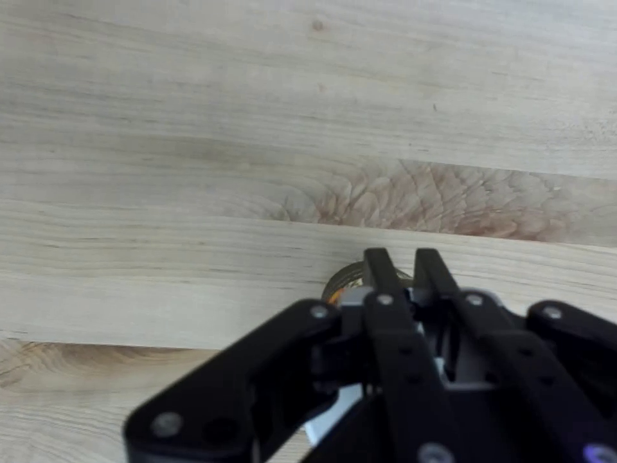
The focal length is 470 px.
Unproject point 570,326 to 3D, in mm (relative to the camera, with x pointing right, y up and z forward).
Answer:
(63, -23, 113)

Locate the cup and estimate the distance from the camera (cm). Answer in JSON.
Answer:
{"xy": [344, 276], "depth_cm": 28.2}

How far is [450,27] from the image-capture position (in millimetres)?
260

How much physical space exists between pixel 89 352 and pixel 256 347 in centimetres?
22.6

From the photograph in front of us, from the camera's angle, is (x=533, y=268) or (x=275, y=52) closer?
(x=275, y=52)

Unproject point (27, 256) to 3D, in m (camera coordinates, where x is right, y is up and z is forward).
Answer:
(-0.159, -0.014, 0.272)

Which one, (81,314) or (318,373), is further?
(81,314)

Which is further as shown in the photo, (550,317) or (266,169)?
(266,169)

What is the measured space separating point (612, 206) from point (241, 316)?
243 mm

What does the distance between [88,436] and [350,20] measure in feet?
0.977

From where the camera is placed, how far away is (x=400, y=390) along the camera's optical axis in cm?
8.5

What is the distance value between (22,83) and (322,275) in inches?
7.59

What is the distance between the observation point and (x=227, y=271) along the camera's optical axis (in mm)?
284

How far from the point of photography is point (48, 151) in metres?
0.258

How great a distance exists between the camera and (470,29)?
261 mm

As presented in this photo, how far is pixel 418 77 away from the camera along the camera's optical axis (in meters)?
0.265

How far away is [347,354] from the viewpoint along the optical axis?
12.1 cm

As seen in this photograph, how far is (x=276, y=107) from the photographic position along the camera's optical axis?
0.263 metres
